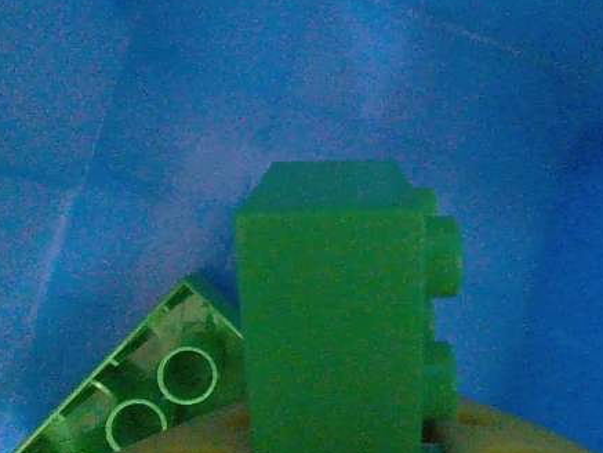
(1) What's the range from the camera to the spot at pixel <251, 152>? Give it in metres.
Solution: 0.146 m
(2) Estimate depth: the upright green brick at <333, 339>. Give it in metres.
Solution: 0.055 m
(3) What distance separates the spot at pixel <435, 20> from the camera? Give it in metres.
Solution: 0.144 m
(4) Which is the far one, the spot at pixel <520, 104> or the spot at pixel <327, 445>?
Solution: the spot at pixel <520, 104>
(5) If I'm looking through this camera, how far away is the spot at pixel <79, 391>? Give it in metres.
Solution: 0.125 m
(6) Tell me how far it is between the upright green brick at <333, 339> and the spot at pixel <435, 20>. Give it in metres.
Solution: 0.117 m
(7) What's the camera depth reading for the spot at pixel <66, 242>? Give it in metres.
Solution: 0.142 m
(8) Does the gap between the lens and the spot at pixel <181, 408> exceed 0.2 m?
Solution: no
